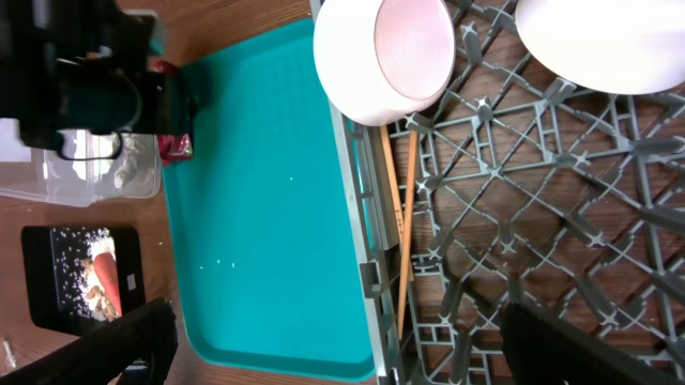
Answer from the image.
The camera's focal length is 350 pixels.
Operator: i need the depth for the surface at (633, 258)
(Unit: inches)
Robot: Close to 11.1in.
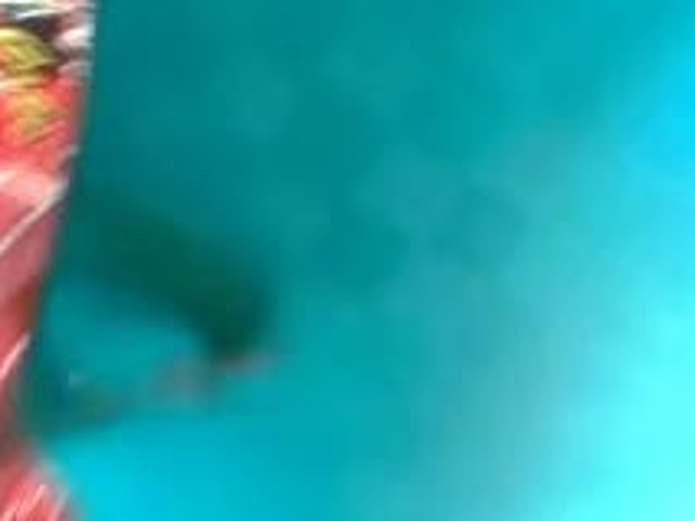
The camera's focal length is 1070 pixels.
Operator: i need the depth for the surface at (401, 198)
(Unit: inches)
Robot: Close to 5.9in.
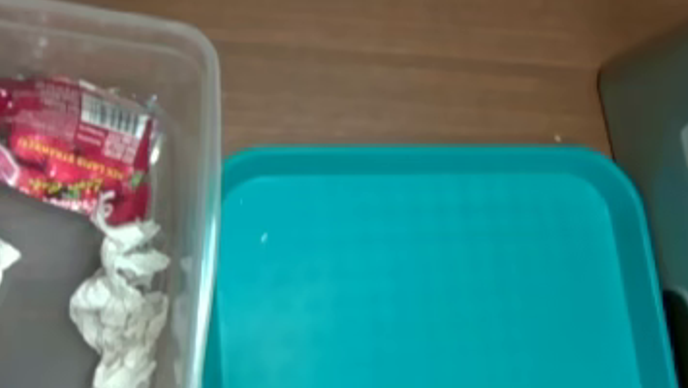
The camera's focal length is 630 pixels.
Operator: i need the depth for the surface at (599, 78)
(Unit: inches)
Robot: Close to 18.8in.
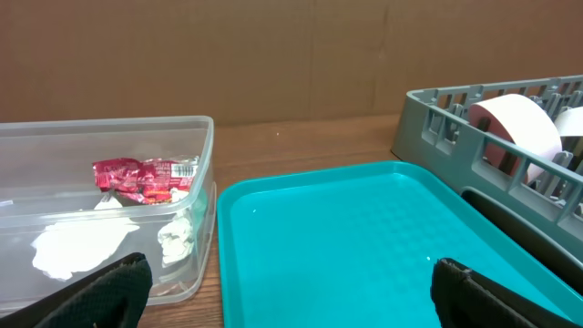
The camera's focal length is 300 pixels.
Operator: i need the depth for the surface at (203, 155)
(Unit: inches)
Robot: Close to 11.3in.
